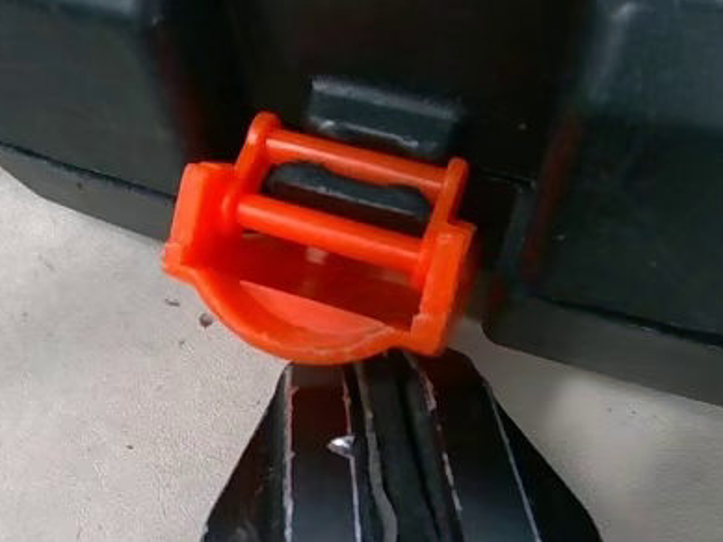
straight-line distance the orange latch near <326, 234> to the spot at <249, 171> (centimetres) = 0.9
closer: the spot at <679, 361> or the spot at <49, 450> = spot at <679, 361>
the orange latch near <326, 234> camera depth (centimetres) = 6.4
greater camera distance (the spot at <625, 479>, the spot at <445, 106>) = spot at <625, 479>
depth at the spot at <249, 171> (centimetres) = 6.5
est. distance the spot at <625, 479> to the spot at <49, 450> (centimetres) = 7.7
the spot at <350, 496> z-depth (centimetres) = 6.4
